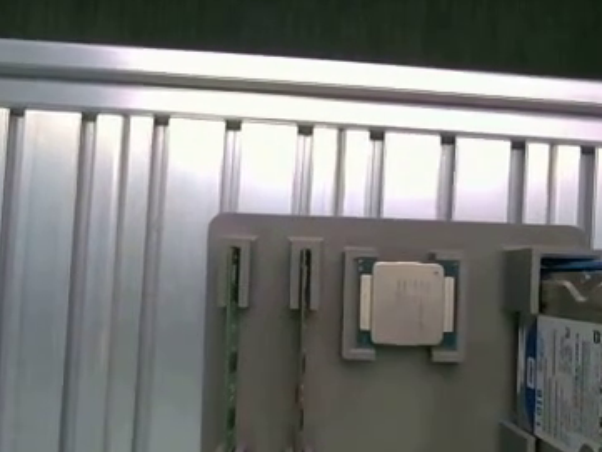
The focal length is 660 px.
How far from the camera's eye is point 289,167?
1.199 ft

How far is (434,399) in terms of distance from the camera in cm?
34.9

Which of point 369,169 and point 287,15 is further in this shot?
point 287,15

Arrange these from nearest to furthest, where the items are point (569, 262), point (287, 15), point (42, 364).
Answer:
point (569, 262) → point (42, 364) → point (287, 15)

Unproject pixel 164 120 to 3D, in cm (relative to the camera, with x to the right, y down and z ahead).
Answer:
(-7.6, -5.8, 36.9)

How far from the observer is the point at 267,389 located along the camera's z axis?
1.136 ft

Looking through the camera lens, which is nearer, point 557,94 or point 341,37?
point 557,94

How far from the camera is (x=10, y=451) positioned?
34.6 cm

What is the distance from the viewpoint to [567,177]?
1.214 ft

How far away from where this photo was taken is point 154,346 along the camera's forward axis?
1.160ft

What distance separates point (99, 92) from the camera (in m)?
0.37

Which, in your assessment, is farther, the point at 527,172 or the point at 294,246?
the point at 527,172

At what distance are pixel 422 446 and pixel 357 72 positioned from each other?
20.8 centimetres

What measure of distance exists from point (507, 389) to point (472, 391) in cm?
1.9

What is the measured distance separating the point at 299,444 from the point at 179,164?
0.539ft

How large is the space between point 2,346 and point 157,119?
150 mm

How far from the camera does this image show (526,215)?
366 millimetres

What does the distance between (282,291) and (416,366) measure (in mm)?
82

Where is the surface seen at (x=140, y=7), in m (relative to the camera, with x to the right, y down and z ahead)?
(-0.296, -0.403, 1.231)

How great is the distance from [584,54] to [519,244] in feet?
3.47

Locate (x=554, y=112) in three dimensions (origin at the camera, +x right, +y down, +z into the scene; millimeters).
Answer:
(145, -64, 376)

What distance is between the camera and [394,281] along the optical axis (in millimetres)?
340

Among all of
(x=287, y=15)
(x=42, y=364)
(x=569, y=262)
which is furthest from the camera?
(x=287, y=15)
